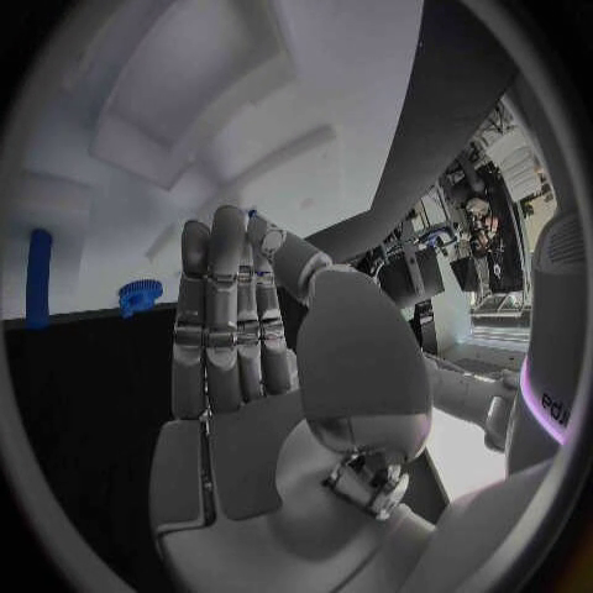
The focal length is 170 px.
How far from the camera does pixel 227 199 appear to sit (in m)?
0.10

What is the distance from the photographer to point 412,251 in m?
1.00

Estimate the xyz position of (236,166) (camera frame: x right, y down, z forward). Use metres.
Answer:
(-0.032, -0.060, 0.082)

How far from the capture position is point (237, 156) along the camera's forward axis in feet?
0.25

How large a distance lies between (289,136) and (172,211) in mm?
84

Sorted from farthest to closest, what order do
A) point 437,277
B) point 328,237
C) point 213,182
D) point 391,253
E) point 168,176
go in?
point 391,253
point 437,277
point 328,237
point 213,182
point 168,176

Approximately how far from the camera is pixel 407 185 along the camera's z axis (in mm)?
177

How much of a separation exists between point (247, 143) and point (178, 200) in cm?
5.2

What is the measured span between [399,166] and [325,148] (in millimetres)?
106

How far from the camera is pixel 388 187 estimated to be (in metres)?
0.17

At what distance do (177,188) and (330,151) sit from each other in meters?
0.10

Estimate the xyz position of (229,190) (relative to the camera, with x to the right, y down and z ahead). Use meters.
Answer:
(-0.042, -0.056, 0.097)

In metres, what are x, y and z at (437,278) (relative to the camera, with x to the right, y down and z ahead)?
(1.084, -0.104, 0.947)

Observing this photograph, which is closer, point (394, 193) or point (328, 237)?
point (394, 193)

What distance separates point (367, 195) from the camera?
173mm

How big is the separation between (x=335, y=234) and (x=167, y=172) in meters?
0.27

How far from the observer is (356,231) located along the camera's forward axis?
0.32 metres

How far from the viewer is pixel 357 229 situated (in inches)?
11.78

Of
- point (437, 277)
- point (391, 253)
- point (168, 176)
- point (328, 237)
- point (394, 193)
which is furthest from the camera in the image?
point (391, 253)

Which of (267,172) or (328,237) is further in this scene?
(328,237)

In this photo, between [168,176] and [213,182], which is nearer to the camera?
[168,176]

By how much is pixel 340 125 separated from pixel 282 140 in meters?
0.04

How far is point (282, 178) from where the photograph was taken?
0.10 m
